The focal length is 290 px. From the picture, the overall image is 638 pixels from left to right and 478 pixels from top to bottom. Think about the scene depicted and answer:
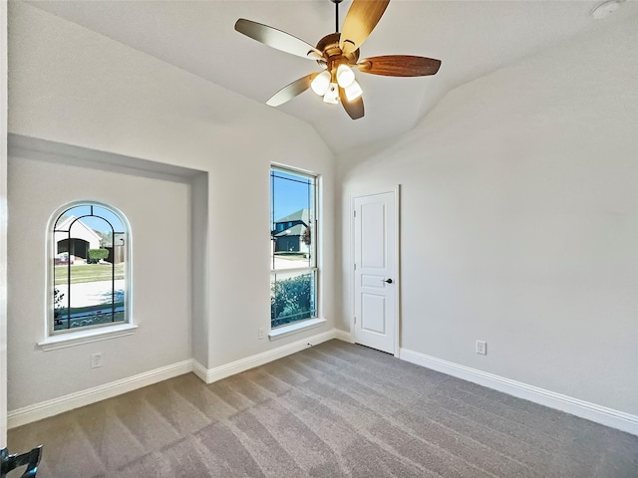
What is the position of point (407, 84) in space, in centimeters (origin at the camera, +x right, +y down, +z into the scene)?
(91, -160, 302)

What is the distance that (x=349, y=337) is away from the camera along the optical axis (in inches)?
165

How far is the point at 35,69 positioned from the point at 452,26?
10.3 feet

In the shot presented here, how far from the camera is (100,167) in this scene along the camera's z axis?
2691 millimetres

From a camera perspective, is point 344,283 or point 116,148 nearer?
point 116,148

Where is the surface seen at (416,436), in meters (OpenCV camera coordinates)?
(0.73, 1.48, 2.19)

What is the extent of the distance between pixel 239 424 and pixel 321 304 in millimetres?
2110

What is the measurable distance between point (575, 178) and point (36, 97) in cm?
428

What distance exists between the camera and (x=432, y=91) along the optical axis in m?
3.06

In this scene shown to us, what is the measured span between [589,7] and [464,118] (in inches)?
44.6

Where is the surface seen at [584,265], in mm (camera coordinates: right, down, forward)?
(2209, 220, 2436)

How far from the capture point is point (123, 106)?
252 centimetres

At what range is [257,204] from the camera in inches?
136

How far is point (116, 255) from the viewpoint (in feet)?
9.57

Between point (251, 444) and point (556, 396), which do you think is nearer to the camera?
point (251, 444)

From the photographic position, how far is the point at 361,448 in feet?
6.78

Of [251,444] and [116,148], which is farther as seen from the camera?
[116,148]

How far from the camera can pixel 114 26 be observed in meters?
2.30

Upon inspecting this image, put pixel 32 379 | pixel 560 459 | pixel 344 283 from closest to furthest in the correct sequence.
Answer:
pixel 560 459 → pixel 32 379 → pixel 344 283

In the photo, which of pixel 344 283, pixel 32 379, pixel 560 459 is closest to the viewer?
pixel 560 459

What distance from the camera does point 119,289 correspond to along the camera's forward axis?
9.71 feet

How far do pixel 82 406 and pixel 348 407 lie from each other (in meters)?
2.33

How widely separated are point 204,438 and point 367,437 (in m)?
1.20
